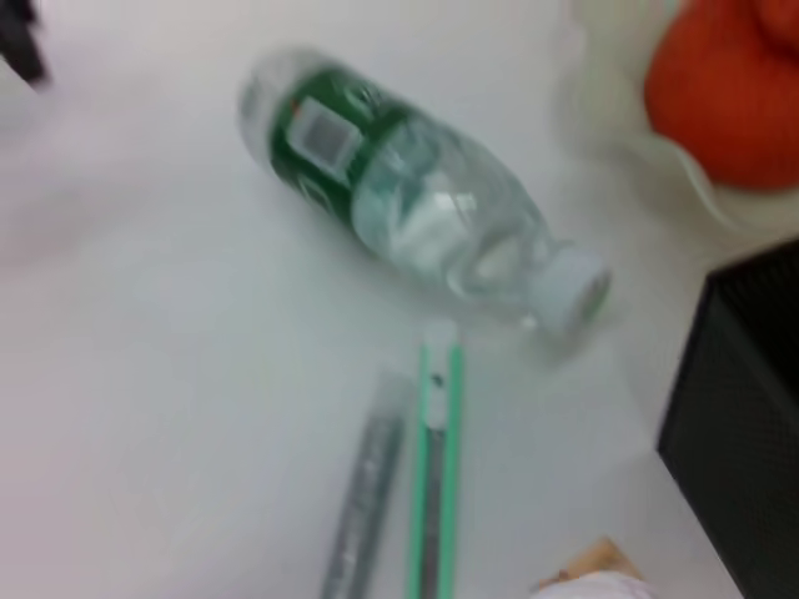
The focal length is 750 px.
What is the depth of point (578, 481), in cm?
27.3
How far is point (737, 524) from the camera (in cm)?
22.9
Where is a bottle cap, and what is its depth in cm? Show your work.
Position in the image: (569, 287)
Edge pixels: (538, 321), (601, 259)
Span in pixels = √((601 − 538)² + (321 − 259)²) = 88 px
True span ≈ 3.2 cm
Depth = focal length × true span ÷ span in pixels = 750 × 3.2 ÷ 88 = 27.3 cm
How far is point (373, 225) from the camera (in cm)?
30.2
